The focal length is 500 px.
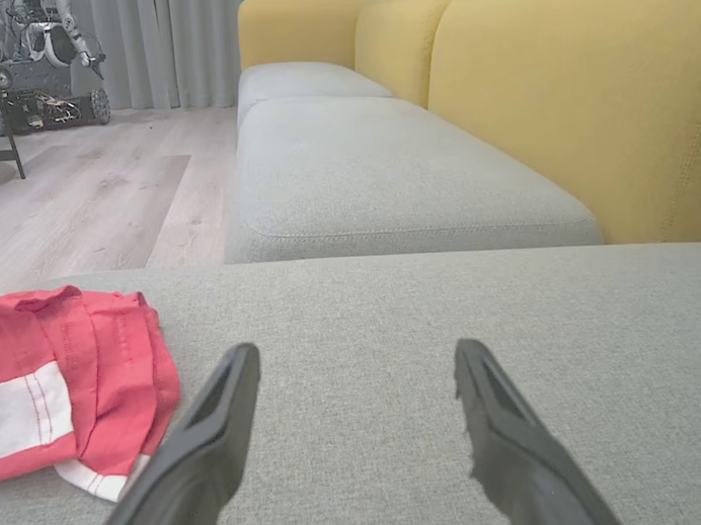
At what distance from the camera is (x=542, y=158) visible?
983 mm

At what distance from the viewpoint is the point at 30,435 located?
25.2 cm

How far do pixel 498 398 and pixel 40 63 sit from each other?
3.594 meters

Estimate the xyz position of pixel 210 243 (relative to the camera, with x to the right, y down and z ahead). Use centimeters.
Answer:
(-41.2, -5.5, 147.1)

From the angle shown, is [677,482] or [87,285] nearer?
[677,482]

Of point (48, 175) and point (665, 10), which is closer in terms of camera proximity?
point (665, 10)

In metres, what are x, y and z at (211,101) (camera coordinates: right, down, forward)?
(-0.998, -1.149, 3.676)

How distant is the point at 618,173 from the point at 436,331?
0.573m

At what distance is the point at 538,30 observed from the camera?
1012mm

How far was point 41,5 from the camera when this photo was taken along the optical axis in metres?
2.910

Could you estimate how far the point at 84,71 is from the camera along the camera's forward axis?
3117 mm

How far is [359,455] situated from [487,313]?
17.8 centimetres

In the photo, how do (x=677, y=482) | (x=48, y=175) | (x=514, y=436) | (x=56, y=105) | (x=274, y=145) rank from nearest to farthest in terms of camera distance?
(x=514, y=436) < (x=677, y=482) < (x=274, y=145) < (x=48, y=175) < (x=56, y=105)

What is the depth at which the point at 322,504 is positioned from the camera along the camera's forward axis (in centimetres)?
23.7

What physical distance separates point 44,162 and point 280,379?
244.0 centimetres

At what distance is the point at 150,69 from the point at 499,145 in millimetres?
3088

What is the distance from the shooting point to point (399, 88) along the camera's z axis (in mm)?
1935

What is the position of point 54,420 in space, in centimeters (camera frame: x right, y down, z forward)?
(-15.9, 8.5, 25.7)

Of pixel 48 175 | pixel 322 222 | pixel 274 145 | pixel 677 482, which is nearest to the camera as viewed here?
pixel 677 482

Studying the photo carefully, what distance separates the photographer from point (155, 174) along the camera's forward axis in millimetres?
2106

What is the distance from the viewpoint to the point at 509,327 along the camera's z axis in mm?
371

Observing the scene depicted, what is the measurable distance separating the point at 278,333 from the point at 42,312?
0.153 metres

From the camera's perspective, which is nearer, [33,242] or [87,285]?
[87,285]
